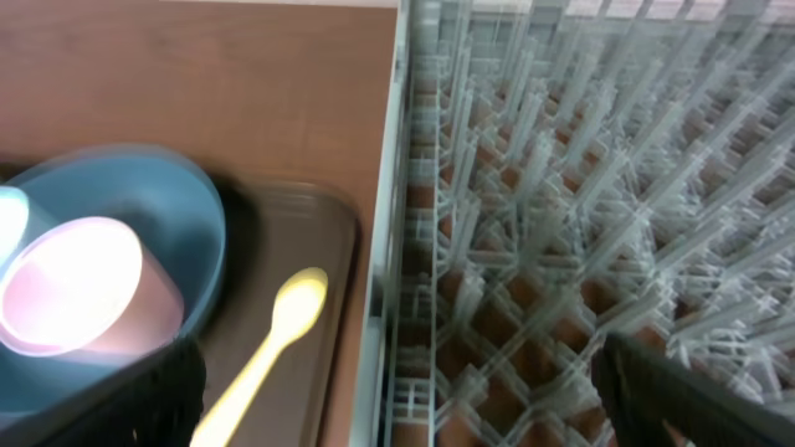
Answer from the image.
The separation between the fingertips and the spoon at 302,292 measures 22.9 cm.
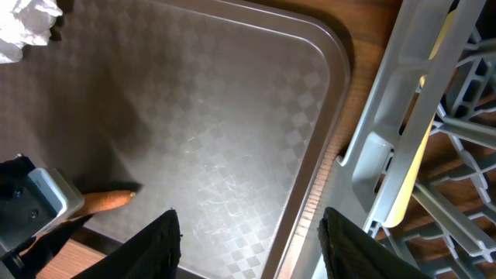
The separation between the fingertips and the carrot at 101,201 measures 21.6 cm.
